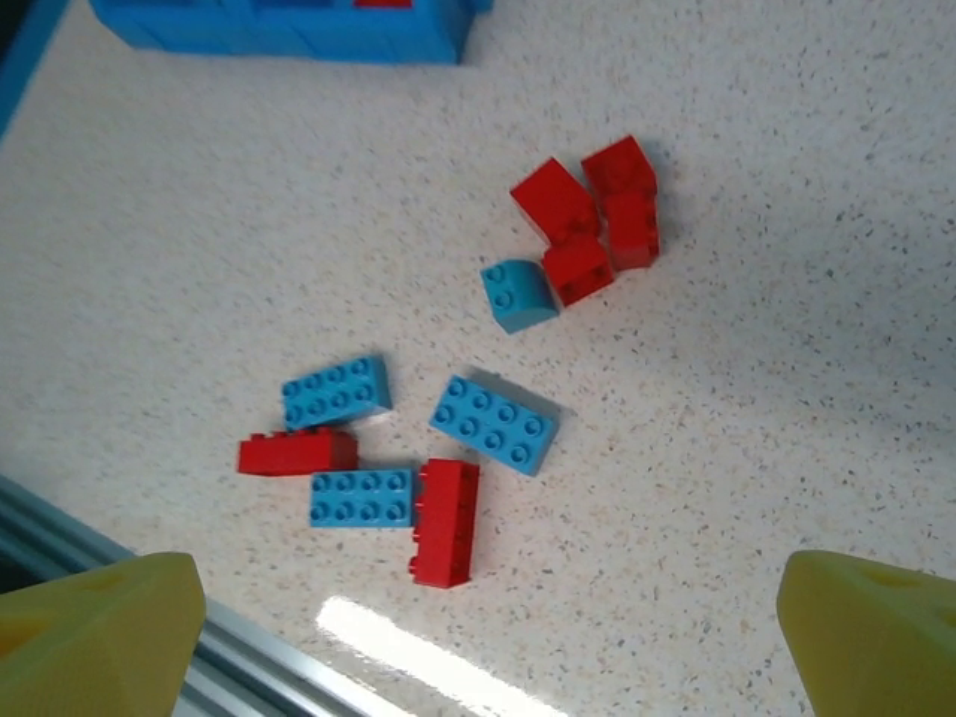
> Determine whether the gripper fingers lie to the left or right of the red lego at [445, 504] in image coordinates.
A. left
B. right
B
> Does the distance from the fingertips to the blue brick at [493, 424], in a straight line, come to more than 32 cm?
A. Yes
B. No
B
